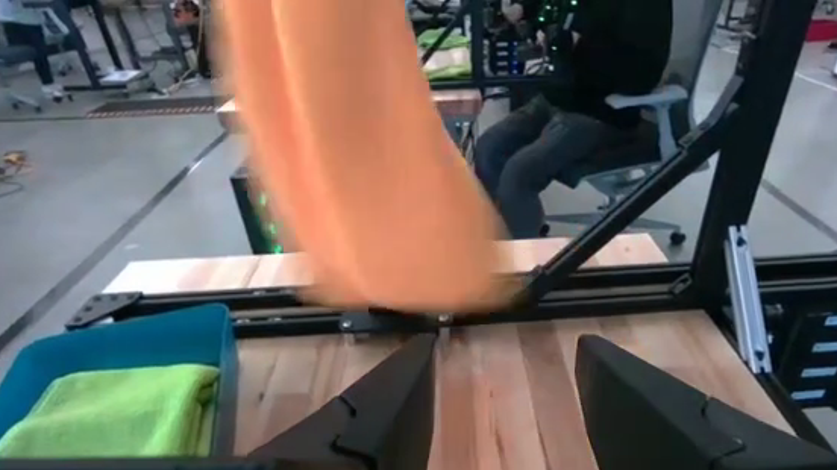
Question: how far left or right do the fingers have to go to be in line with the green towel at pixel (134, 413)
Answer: left: 0.274 m

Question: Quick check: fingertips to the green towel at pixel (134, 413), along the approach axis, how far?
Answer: 0.224 m

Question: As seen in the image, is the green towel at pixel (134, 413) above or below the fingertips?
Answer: below

